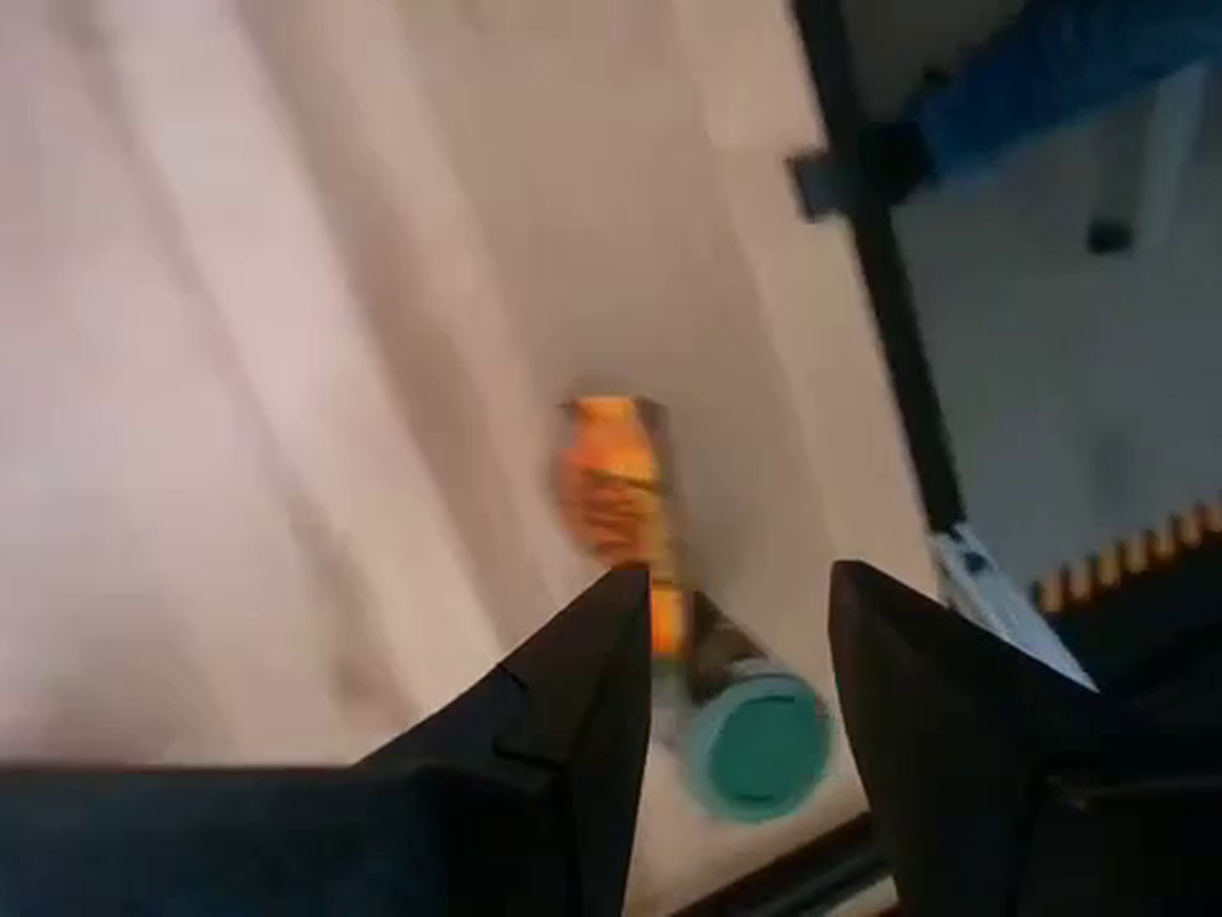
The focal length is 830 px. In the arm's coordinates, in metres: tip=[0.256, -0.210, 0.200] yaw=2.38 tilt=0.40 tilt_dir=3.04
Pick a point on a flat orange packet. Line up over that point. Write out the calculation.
Flat orange packet: at (614, 485)
Where the gripper would land: (513, 464)
Error right in the image ≈ 0.021 m
Error up in the image ≈ -0.001 m
Image right, in the arm's axes = (cos(yaw), sin(yaw)) = (cos(2.38), sin(2.38)) = (-0.724, 0.690)
Image up, in the arm's axes = (-sin(yaw), cos(yaw)) = (-0.690, -0.724)
Move = error right · image right + error up · image up = 0.021 · (-0.724, 0.690) + (-0.001) · (-0.690, -0.724) = (-0.015, 0.015) m
New position = tip + move = (0.256, -0.210) + (-0.015, 0.015) = (0.241, -0.195) m
Length of the move = √((-0.015)² + 0.015²) = 0.021 m
Already lined up (within 0.02 m)? 0.021 ≥ 0.02, so no
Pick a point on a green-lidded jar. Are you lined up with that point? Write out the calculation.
Green-lidded jar: at (754, 742)
Where the gripper would land: (513, 464)
Error right in the image ≈ 0.048 m
Error up in the image ≈ -0.066 m
Image right, in the arm's axes = (cos(yaw), sin(yaw)) = (cos(2.38), sin(2.38)) = (-0.724, 0.690)
Image up, in the arm's axes = (-sin(yaw), cos(yaw)) = (-0.690, -0.724)
Move = error right · image right + error up · image up = 0.048 · (-0.724, 0.690) + (-0.066) · (-0.690, -0.724) = (0.011, 0.081) m
New position = tip + move = (0.256, -0.210) + (0.011, 0.081) = (0.267, -0.129) m
Length of the move = √(0.011² + 0.081²) = 0.082 m
Lined up (within 0.02 m)? 0.082 ≥ 0.02, so no
